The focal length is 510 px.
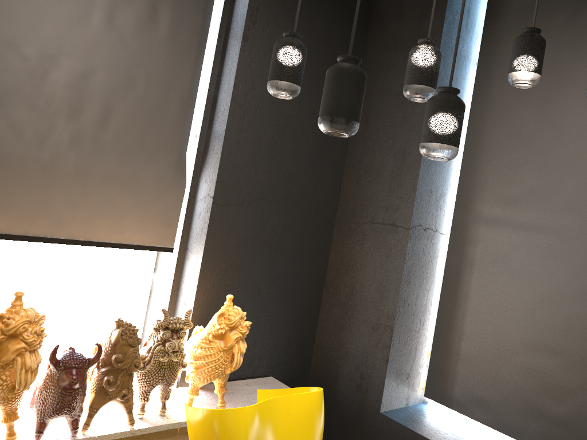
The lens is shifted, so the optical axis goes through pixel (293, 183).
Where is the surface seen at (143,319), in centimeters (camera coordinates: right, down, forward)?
(-102, 92, 343)

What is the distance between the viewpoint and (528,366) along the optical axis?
10.1 ft

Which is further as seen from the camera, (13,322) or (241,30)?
(241,30)

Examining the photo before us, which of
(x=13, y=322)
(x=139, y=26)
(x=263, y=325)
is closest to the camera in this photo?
(x=13, y=322)

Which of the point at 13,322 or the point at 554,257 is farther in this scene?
the point at 554,257

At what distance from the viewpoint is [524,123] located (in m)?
3.32

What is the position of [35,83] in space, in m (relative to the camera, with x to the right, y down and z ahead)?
(-1.34, -0.52, 2.64)

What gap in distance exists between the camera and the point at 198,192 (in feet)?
10.8

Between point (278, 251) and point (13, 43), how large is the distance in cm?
200

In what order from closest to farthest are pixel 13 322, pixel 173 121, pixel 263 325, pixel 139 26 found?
pixel 13 322 < pixel 139 26 < pixel 173 121 < pixel 263 325

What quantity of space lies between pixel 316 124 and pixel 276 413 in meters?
2.03

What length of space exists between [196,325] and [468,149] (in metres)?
2.20

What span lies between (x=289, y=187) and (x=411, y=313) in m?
1.20

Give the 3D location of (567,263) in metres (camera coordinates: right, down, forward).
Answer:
(1.62, 0.47, 3.00)

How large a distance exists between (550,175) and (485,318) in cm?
101

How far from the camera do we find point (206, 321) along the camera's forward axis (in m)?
3.18

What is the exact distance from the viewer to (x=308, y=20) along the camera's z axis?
11.5ft

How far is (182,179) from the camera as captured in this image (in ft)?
10.6

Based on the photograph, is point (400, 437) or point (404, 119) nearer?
point (400, 437)

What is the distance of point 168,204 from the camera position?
3.18 m

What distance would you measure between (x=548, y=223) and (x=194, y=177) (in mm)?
2230

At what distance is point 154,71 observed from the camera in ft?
10.0

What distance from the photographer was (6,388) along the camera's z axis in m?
2.05
